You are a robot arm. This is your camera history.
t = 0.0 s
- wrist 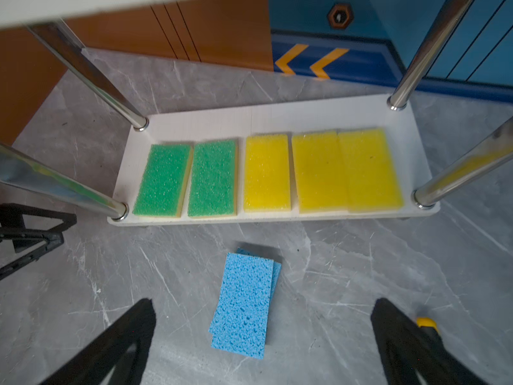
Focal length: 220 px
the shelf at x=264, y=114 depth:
38 cm
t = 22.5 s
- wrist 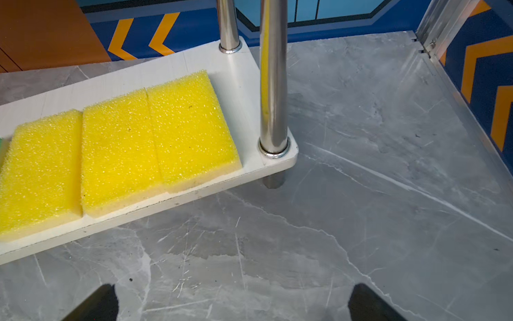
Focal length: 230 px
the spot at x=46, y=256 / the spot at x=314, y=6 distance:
50 cm
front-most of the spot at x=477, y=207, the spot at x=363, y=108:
The spot at x=477, y=207
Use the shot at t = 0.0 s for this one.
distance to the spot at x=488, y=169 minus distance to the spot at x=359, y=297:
-14 cm
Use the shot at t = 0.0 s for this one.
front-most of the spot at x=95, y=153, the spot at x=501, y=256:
The spot at x=501, y=256
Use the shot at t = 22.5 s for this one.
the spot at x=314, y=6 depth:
40 cm
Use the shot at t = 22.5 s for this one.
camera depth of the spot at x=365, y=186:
27 cm
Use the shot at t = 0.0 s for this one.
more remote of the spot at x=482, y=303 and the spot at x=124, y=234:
The spot at x=124, y=234
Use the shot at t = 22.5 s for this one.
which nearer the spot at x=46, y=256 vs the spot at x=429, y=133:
The spot at x=46, y=256
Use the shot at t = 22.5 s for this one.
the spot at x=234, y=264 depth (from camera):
23 cm
